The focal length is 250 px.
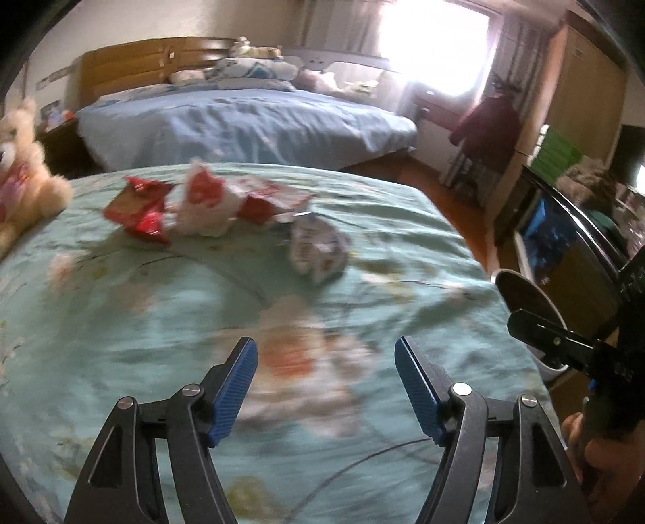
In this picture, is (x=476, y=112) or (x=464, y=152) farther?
(x=464, y=152)

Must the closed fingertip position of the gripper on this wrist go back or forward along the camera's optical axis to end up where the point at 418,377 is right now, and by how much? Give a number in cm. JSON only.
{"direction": "back", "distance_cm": 4.7}

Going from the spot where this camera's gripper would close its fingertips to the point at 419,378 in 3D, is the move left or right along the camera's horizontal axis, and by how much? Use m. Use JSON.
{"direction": "right", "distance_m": 0.035}

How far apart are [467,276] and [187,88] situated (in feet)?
7.289

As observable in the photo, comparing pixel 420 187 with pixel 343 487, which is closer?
pixel 343 487

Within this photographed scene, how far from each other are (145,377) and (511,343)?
0.347m

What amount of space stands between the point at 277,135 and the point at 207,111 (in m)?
0.188

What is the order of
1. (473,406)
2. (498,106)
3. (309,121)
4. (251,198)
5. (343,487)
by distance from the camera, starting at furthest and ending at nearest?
1. (498,106)
2. (309,121)
3. (251,198)
4. (343,487)
5. (473,406)

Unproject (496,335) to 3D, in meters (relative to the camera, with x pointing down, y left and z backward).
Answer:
(0.064, -0.186, -0.222)

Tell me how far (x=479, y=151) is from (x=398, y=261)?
6.805 feet

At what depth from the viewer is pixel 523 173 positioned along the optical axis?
1082mm

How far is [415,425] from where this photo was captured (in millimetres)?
146

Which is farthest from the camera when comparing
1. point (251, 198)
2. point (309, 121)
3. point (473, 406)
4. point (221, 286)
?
point (309, 121)

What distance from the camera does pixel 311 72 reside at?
163.8 cm

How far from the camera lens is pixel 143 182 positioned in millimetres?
201

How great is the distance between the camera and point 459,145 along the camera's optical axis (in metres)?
1.774

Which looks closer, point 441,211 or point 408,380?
point 408,380

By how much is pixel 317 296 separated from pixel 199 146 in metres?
0.392

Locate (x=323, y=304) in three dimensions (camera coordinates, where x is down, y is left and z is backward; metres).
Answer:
(0.023, 0.002, -0.208)

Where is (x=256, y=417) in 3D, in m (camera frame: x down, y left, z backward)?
(0.087, 0.043, -0.132)

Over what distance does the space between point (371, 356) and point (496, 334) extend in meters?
0.159

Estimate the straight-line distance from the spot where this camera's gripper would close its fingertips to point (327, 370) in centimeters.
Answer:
4.7

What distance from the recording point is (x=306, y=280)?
0.222 metres

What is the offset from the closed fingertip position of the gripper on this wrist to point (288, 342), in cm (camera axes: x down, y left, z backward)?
(1.3, 2.7, -4.5)

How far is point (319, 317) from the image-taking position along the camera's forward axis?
0.647ft

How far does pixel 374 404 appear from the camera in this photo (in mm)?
154

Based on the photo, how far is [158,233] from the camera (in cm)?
20.4
